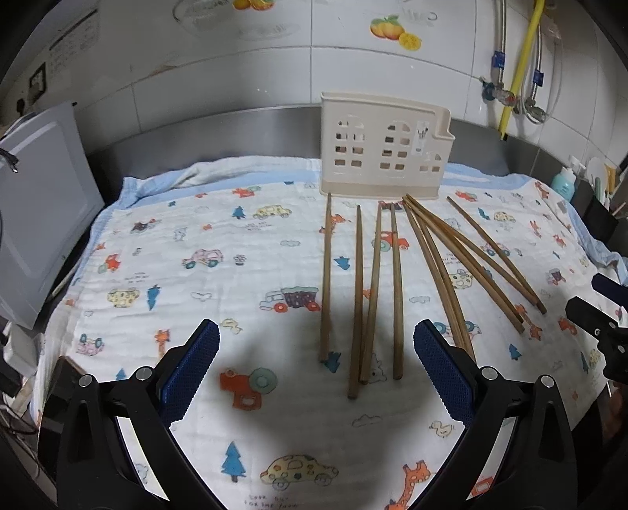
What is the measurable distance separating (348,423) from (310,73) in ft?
1.517

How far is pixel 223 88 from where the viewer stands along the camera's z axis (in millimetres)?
319

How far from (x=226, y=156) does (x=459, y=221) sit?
0.394 m

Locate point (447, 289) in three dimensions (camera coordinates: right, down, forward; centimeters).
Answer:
(13.4, 3.7, 22.0)

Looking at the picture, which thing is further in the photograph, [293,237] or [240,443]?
[293,237]

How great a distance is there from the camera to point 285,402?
0.493ft

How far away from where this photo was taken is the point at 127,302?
202 millimetres

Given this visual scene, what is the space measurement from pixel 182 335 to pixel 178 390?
0.468 feet

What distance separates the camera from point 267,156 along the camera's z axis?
1.268ft

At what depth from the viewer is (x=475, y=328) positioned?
188 mm

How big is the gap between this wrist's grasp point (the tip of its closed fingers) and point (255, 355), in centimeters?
8.1

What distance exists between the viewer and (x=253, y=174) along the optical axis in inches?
14.97

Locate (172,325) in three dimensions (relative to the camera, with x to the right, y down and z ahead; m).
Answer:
(-0.134, 0.067, 0.190)

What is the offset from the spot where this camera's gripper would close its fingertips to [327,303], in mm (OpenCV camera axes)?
(10, 10, 84)

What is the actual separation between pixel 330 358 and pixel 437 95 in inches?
19.36

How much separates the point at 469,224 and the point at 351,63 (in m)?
0.326

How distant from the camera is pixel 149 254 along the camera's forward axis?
256 mm

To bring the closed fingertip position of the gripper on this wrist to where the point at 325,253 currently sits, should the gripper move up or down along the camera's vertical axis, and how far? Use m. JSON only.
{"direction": "up", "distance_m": 0.035}

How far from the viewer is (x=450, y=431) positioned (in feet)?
0.409

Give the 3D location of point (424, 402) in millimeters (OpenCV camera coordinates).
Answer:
(82, 114, 146)

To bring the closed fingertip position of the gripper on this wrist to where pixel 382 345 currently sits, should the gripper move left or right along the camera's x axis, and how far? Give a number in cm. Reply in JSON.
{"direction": "right", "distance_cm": 5.4}

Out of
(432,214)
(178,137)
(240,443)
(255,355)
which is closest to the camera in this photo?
(240,443)

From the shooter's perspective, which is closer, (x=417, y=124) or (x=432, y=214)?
(x=417, y=124)

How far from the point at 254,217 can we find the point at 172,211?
14.2 centimetres

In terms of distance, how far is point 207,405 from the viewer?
0.142 metres

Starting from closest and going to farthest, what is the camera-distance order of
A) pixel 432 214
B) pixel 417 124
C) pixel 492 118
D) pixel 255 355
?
1. pixel 255 355
2. pixel 417 124
3. pixel 432 214
4. pixel 492 118
